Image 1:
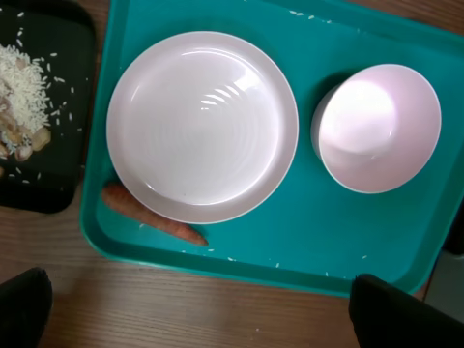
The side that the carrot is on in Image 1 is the left.
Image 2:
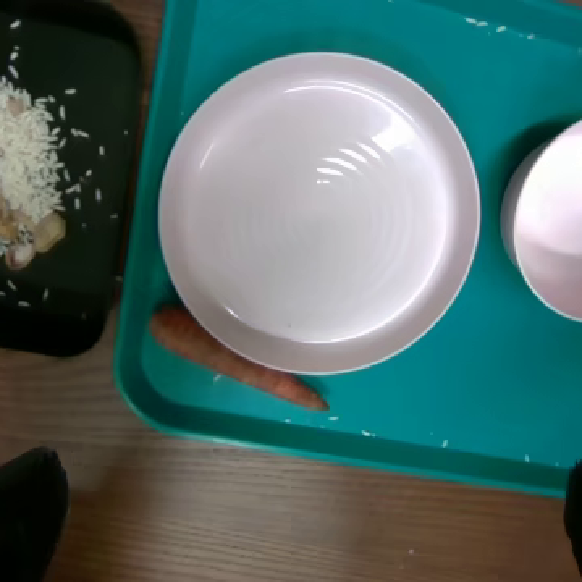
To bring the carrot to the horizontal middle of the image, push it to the right.
